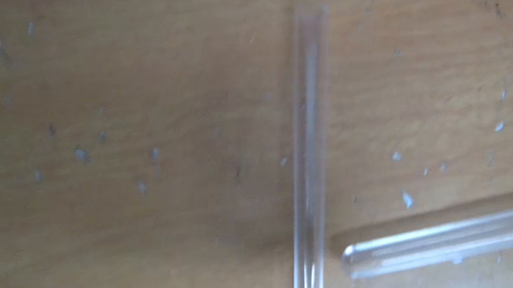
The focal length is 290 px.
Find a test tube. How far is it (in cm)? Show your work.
Position in the image: (311, 14)
Edge pixels: (294, 179), (325, 179)
Size in the image = 325 - 294 = 31 px
True size: about 1.5 cm
Depth = focal length * true size / size in the image = 290 * 1.5 / 31 = 14.0 cm
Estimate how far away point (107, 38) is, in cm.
13.9
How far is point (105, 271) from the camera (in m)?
0.148
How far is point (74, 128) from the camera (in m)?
0.142
